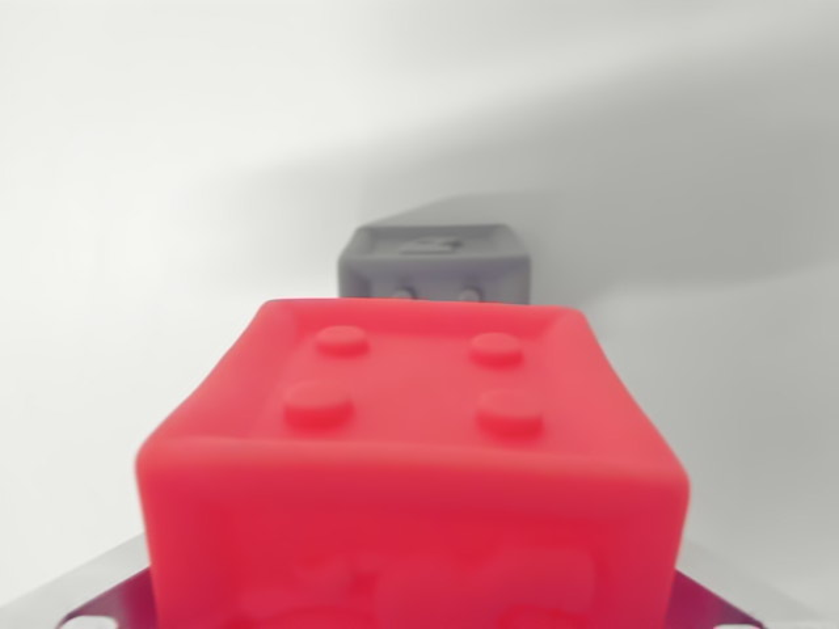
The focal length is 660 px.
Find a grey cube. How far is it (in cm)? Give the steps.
Location: (441, 262)
Opposite edges: (340, 257), (530, 264)
Span in pixels = √((530 - 340)² + (264 - 257)²) = 190 px
Real span ≈ 5.3 cm
Distance = focal length · real span / span in pixels = 660 · 5.3 / 190 = 18.4 cm
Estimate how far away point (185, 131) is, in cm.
22.8
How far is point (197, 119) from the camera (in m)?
0.226
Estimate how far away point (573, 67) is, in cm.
22.1
